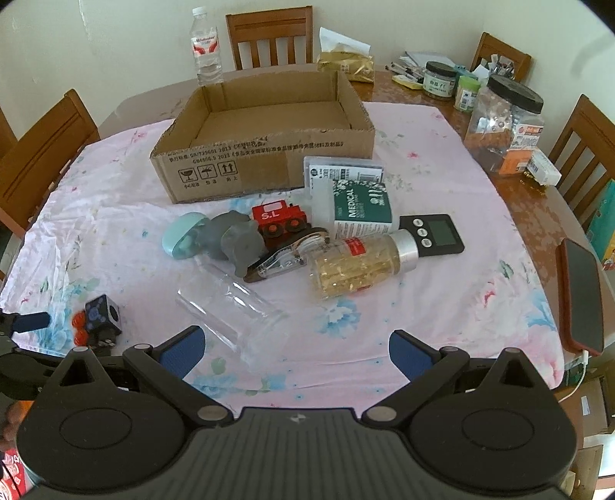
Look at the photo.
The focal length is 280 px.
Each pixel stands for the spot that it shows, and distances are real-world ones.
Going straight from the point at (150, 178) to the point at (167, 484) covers 16.8 in.
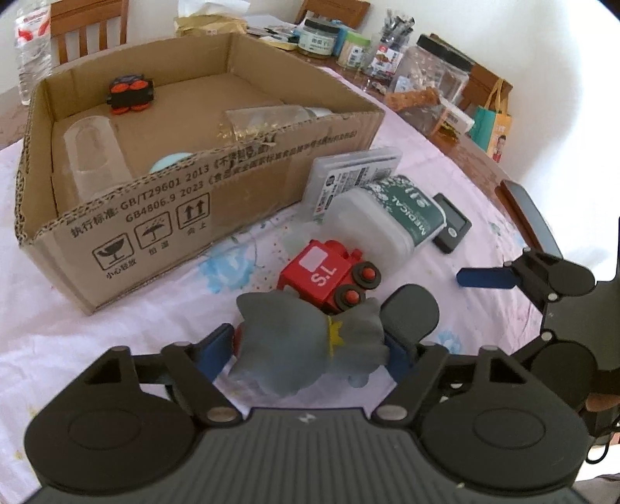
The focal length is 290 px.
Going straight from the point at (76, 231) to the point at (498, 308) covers 12.3 in.
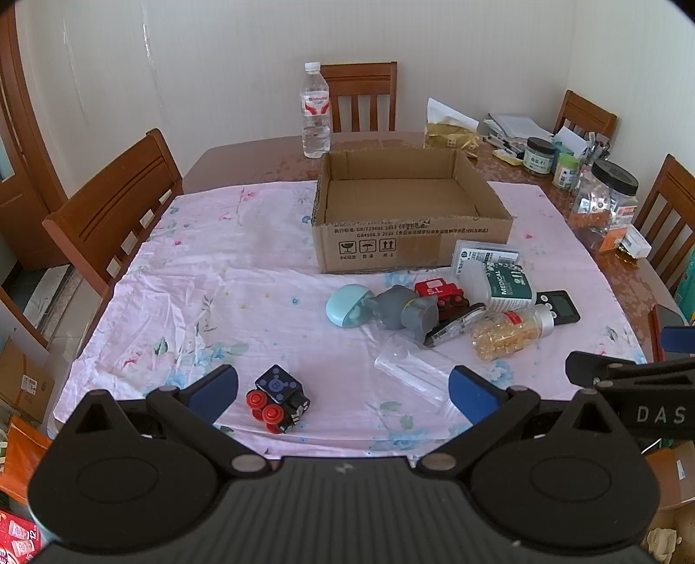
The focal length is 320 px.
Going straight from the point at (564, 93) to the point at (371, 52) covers 40.6 in.
